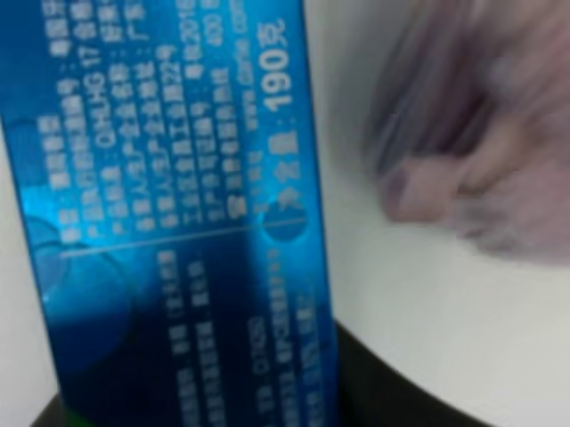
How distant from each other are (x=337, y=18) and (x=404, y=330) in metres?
0.09

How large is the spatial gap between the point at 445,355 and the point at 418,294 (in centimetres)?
2.3

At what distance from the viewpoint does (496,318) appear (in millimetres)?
168

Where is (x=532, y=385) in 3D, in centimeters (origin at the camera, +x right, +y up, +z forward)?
(8.1, -5.5, 17.5)

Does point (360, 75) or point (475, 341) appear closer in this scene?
point (360, 75)

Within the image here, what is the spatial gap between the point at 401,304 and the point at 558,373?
6.0cm

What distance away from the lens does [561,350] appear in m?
0.17

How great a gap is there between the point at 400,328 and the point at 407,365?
0.01 metres

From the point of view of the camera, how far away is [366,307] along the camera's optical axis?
161 mm

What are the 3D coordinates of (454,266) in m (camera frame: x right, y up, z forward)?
(0.052, -0.015, 0.162)

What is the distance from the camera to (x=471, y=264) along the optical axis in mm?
163

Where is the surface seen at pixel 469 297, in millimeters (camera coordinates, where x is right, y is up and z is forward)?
(58, -25, 166)

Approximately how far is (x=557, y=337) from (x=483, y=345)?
0.02m

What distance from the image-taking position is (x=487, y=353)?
0.561 ft

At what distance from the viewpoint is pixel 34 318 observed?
154 mm

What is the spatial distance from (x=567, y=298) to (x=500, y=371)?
31 millimetres

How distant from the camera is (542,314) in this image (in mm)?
170

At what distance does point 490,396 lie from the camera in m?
0.17

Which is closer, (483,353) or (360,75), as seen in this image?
(360,75)

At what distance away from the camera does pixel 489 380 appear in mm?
173
